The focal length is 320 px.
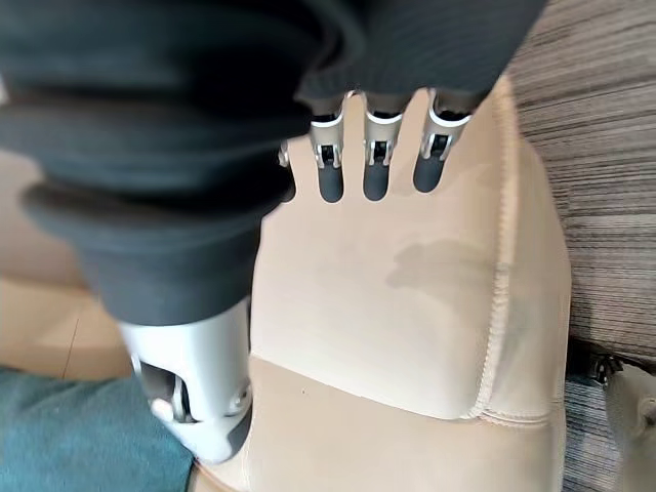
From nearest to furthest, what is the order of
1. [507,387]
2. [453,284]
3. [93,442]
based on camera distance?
[453,284] → [507,387] → [93,442]

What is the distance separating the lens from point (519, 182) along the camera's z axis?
0.212 meters

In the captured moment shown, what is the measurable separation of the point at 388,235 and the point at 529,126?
0.571 metres

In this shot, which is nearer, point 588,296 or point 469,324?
point 469,324

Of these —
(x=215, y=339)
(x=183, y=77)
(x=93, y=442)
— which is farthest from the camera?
(x=93, y=442)

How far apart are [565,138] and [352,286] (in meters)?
0.580

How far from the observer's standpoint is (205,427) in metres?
0.075

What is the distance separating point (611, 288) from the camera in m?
0.497

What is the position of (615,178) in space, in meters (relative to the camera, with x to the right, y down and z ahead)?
(0.490, -0.131, 0.519)

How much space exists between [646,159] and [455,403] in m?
0.557

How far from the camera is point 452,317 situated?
0.703 feet

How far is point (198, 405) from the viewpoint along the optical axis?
0.070 metres

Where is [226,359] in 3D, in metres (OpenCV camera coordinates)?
(-0.018, 0.021, 0.067)

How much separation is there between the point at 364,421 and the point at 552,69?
28.29 inches

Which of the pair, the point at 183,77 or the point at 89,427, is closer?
the point at 183,77

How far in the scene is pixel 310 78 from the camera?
66 millimetres

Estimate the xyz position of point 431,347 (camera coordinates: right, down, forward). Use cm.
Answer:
(8.1, 6.0, 22.1)

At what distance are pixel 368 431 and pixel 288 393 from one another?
10.9 cm

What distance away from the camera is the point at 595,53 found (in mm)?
567

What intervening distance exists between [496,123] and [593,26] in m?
0.630

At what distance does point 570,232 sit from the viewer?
0.543m

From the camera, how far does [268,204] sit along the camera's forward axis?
61 mm

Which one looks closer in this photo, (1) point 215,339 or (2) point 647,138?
(1) point 215,339
